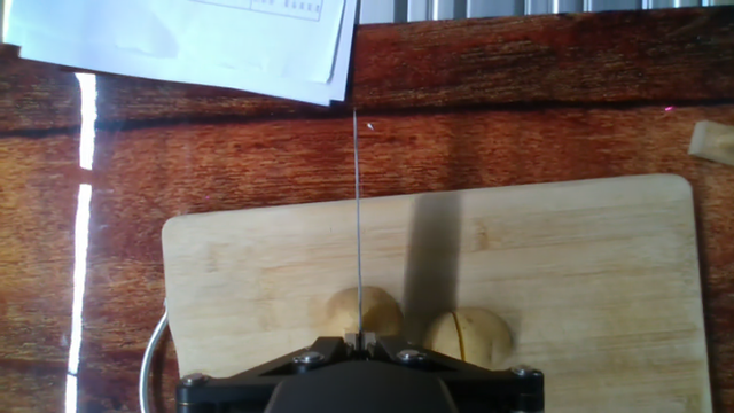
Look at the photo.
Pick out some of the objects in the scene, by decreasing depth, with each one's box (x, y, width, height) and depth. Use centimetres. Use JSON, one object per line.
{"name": "white paper sheet", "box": [7, 0, 350, 106], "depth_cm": 35.1}
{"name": "white paper sheet", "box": [149, 0, 195, 83], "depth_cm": 34.8}
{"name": "wooden cutting board", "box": [163, 174, 548, 238], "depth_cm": 32.3}
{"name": "brown potato", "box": [321, 287, 82, 49], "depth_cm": 30.5}
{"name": "brown potato", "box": [424, 309, 88, 60], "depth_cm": 30.4}

